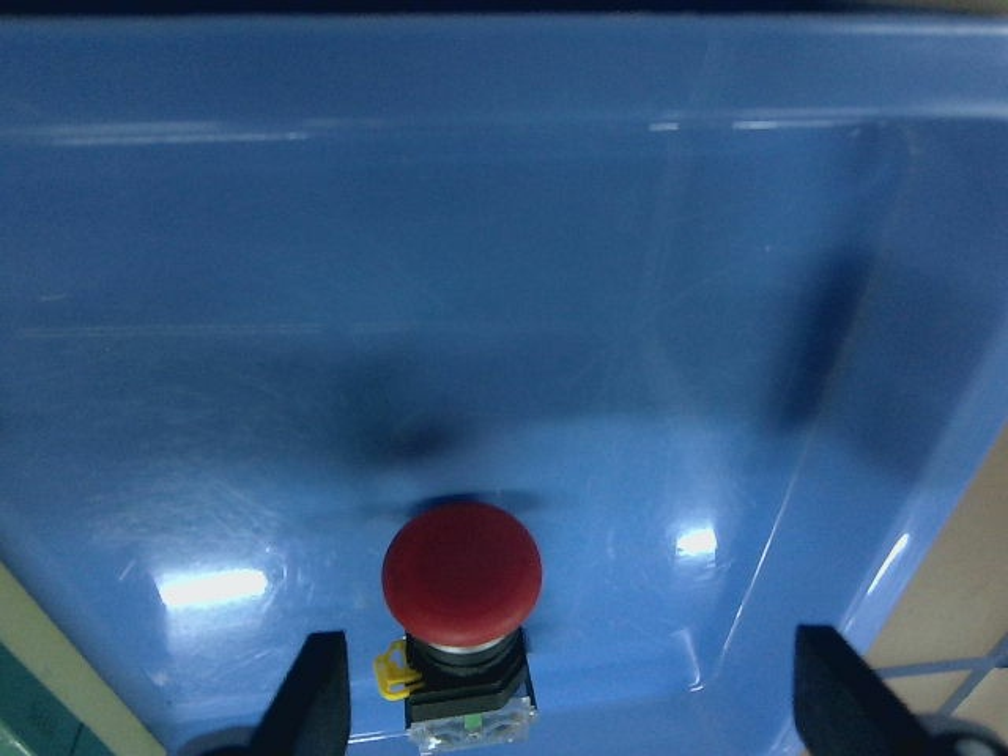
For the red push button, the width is 3.8 centimeters.
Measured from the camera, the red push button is 17.3 centimeters away.
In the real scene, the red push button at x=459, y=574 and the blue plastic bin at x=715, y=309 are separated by 8.6 centimeters, point to point.
